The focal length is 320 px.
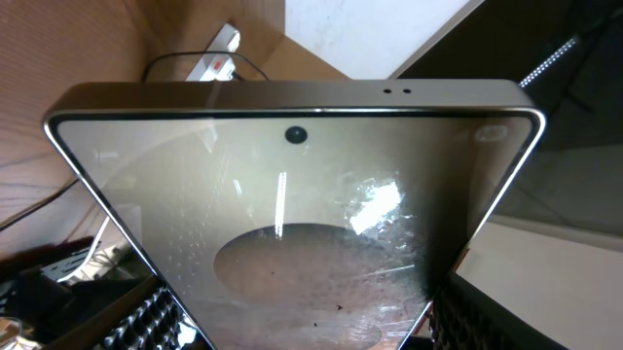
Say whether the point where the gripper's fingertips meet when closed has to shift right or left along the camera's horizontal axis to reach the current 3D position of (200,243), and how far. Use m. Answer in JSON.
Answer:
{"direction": "left", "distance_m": 0.026}

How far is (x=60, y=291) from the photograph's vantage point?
1.624ft

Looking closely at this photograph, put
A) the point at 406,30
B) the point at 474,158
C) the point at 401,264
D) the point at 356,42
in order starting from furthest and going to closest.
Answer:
the point at 356,42, the point at 406,30, the point at 401,264, the point at 474,158

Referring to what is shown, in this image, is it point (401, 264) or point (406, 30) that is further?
point (406, 30)

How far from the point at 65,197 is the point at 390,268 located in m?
0.576

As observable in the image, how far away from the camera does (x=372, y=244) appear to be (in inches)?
2.99

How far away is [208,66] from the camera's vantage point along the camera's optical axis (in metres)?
0.618

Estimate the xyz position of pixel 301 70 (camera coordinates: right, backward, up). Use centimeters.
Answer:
(-4.4, -108.6, 36.0)

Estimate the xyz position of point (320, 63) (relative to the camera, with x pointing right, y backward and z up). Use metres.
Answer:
(0.023, -1.090, 0.386)

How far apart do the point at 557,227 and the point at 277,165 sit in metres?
1.673

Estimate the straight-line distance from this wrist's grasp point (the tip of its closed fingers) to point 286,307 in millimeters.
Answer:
9

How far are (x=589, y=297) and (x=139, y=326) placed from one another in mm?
1484

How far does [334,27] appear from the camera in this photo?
2.797 ft

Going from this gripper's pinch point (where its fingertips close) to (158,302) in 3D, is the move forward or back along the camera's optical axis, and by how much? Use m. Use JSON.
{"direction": "back", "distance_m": 0.021}

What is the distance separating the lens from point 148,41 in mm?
442

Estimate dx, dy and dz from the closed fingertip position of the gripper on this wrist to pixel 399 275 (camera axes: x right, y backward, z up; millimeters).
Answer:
(24, 11, 7)

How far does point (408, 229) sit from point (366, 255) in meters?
0.013

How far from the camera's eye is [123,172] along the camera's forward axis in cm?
6.2

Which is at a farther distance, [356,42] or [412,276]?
[356,42]

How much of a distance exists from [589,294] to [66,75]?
5.054 ft

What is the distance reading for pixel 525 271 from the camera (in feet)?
4.874

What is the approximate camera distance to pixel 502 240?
5.857ft

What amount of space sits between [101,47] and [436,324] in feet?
1.457

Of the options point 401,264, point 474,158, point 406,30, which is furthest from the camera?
point 406,30

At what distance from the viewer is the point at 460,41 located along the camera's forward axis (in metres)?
1.024

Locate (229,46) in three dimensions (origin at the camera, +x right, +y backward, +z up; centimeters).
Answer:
(-17.0, -63.3, 26.0)
